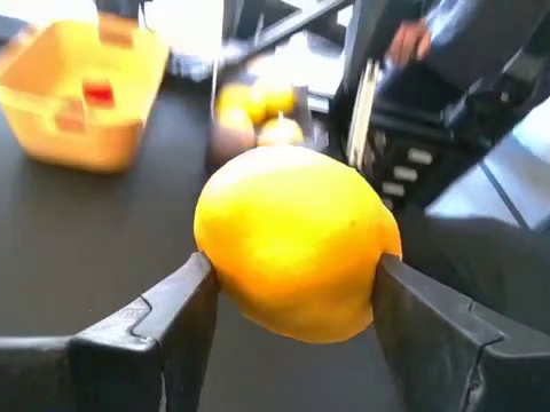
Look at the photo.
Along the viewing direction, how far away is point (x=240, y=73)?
About 0.544 metres

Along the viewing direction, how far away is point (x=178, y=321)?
About 0.073 metres

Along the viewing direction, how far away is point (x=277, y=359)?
About 0.318 metres

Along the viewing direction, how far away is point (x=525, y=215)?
About 2.105 metres

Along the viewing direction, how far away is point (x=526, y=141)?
About 2.677 metres

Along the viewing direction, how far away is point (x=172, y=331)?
About 0.070 metres

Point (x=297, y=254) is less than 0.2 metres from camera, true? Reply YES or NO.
YES

